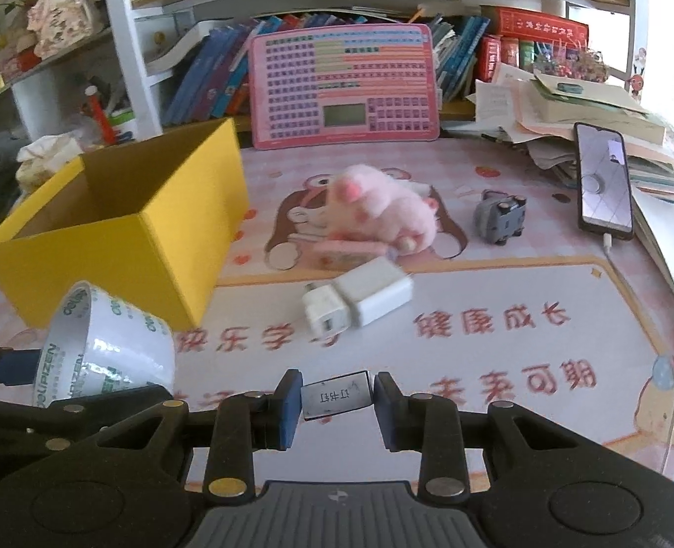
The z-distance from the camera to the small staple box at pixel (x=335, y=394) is 122 mm.
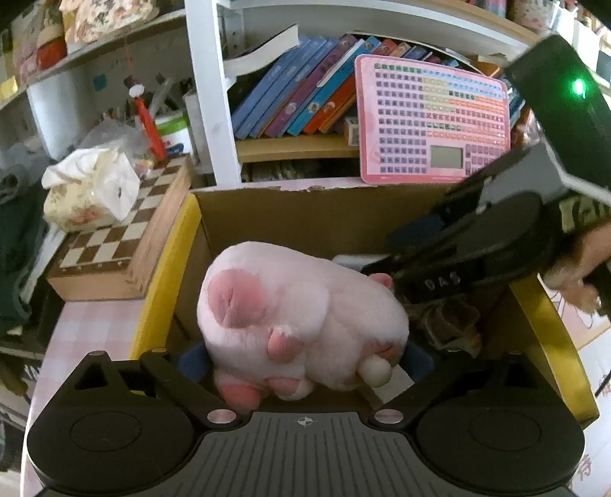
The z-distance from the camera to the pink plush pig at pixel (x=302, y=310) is 104 mm.
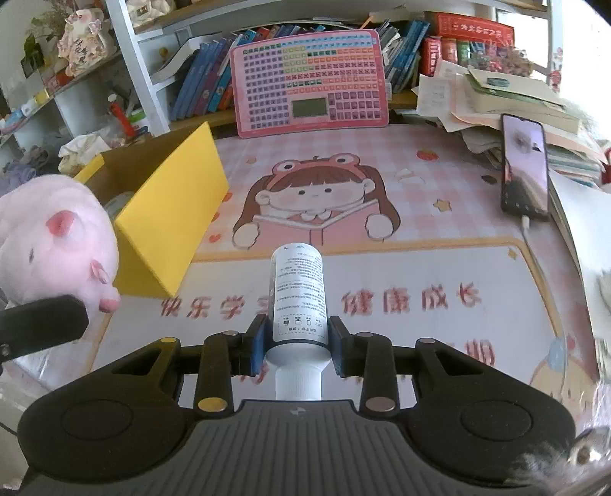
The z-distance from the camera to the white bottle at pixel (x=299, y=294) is 136 mm.
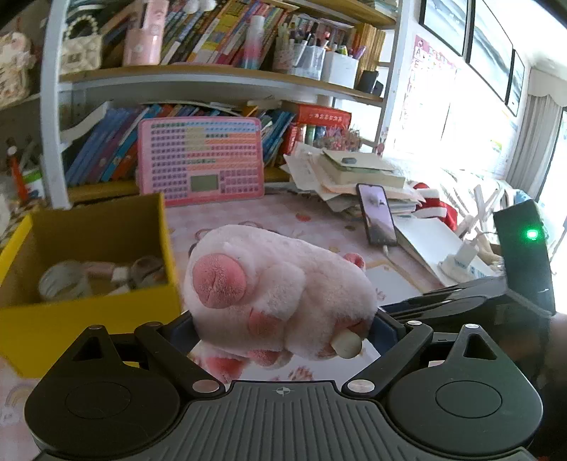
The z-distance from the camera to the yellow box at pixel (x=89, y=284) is 293 mm.
